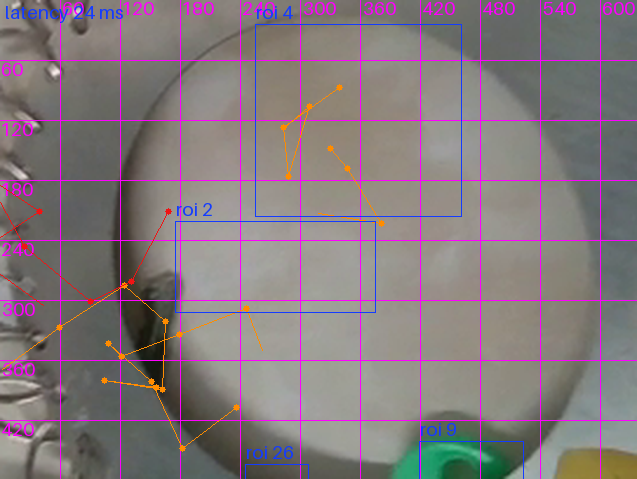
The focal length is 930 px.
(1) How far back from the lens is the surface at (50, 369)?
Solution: The surface at (50, 369) sits about 0.19 m away.
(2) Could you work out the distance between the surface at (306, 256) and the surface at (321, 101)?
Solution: My estimate is 0.03 m.
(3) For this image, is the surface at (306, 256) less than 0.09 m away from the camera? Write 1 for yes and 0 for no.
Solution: 0
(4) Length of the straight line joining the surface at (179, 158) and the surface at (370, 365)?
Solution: I'd say 0.05 m.
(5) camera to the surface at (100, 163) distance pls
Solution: It's about 0.18 m away.
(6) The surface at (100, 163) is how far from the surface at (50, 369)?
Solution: I'd say 0.05 m.
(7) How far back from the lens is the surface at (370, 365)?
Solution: Depth: 0.17 m.
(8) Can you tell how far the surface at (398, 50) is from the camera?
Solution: 0.16 m.
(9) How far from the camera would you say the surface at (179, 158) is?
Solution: Approximately 0.18 m.
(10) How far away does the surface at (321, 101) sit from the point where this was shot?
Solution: 0.17 m.
